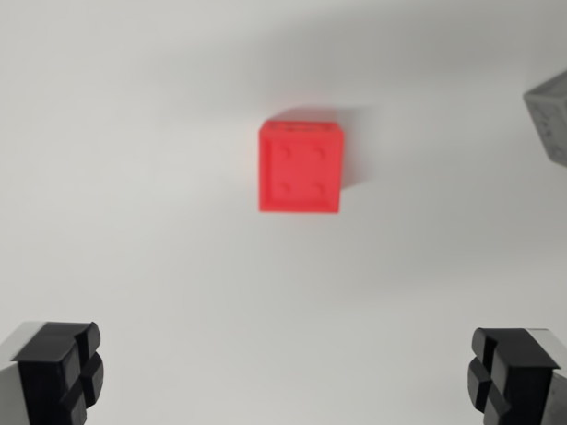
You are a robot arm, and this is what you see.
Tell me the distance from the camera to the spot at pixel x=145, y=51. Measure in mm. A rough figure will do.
335 mm
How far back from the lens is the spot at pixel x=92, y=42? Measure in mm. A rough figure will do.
334 mm
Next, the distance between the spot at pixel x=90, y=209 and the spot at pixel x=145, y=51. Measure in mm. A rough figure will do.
129 mm
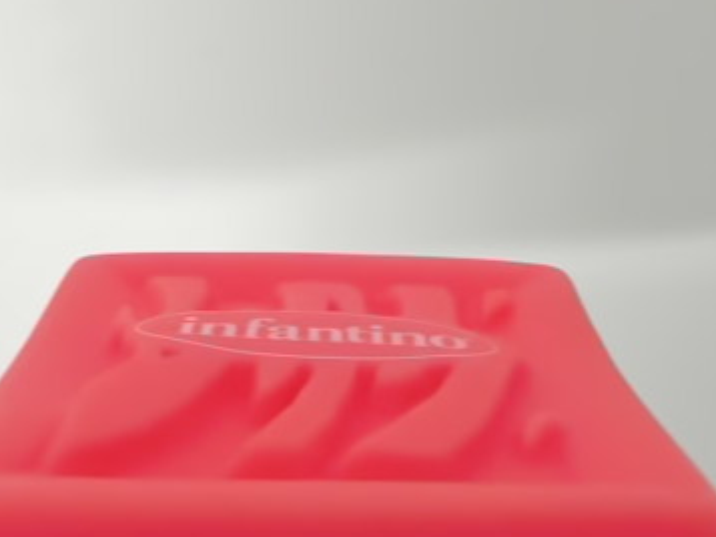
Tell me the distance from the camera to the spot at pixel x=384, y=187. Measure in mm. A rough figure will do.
242 mm
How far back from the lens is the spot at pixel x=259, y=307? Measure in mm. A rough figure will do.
102 mm
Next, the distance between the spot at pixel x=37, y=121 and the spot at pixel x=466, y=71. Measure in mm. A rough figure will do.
101 mm
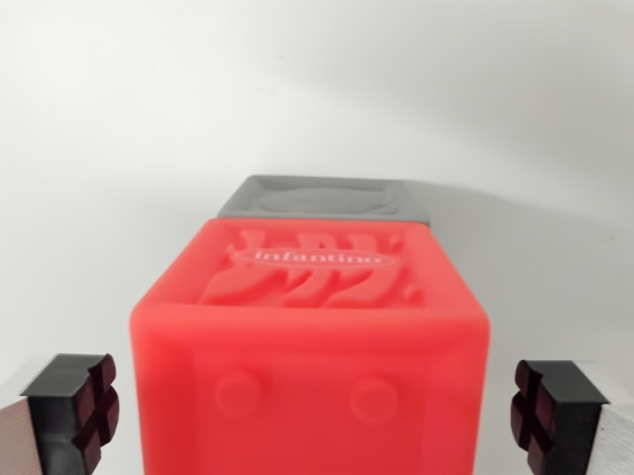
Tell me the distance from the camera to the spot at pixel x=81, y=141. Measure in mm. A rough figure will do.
168 mm
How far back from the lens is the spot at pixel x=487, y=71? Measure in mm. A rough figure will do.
161 mm
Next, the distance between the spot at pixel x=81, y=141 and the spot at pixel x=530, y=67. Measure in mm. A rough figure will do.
148 mm
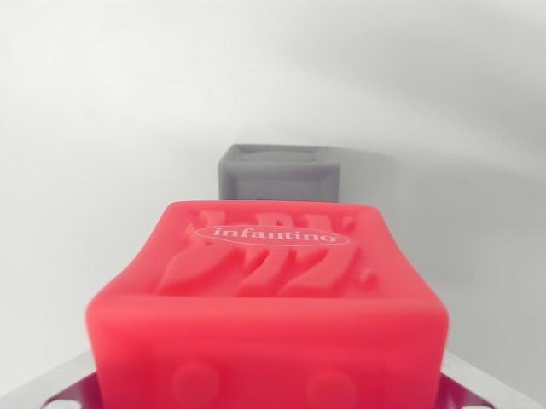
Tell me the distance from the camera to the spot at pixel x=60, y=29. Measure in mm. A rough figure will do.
220 mm
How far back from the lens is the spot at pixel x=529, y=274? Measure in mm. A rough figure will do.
256 mm
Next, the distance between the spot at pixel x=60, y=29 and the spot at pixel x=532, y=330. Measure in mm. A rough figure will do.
316 mm
